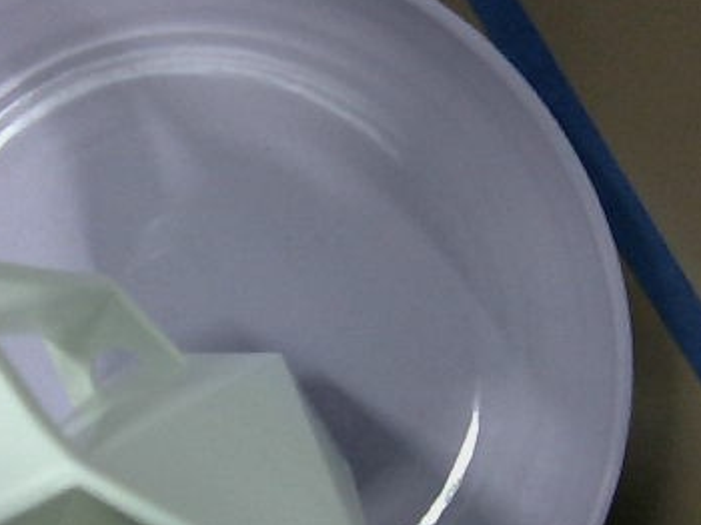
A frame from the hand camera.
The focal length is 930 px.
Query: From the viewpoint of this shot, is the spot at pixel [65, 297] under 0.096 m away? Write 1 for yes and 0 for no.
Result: 0
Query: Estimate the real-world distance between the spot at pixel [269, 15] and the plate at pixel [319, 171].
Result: 0.038 m
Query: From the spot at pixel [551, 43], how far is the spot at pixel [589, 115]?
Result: 0.019 m
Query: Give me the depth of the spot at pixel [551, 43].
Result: 0.222 m
